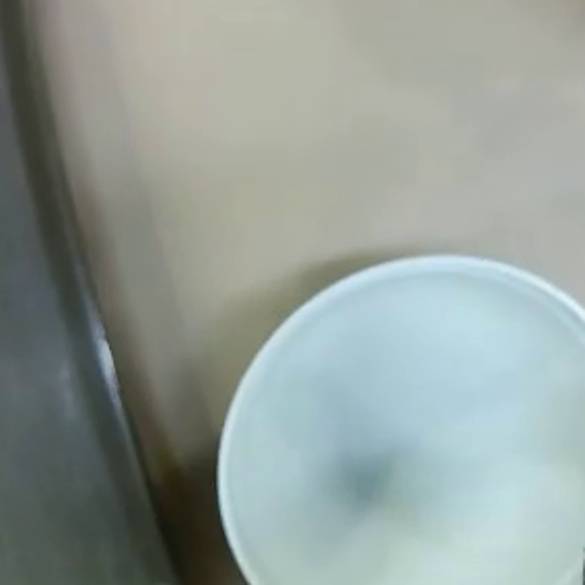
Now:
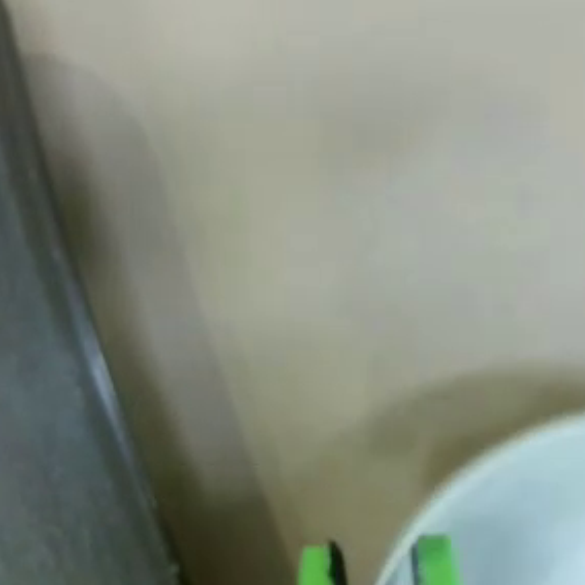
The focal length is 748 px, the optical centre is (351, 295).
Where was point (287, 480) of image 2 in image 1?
[201, 295]
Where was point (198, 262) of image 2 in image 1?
[143, 116]
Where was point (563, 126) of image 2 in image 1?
[430, 25]
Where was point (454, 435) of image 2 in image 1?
[338, 262]
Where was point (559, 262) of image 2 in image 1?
[424, 127]
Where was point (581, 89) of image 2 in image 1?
out of view
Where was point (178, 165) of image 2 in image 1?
[133, 45]
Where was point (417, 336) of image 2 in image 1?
[309, 179]
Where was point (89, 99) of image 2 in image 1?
out of view
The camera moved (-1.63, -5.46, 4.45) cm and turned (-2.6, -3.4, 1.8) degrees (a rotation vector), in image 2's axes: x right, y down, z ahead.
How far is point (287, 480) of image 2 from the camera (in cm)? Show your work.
Same point in image 1: (201, 295)
Lens distortion: small
With the camera's turn undone = (201, 295) rotated by (2.6, 3.4, -1.8) degrees = (246, 265)
Shift in y = 265 − 480 = -215 px
Pixels from centre = 265 − 295 = -30 px
Depth = (focal length × move down − pixels from centre × move ahead) / shift = (748 × (-5.46) − (-30) × 4.45) / (-215) = (-4084.08 − (-133.5)) / (-215) = -3950.58 / (-215) = 18.4 cm
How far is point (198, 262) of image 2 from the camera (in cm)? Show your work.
Same point in image 1: (143, 116)
Lens distortion: too large to triangulate
Estimated depth ≈ 17.4 cm
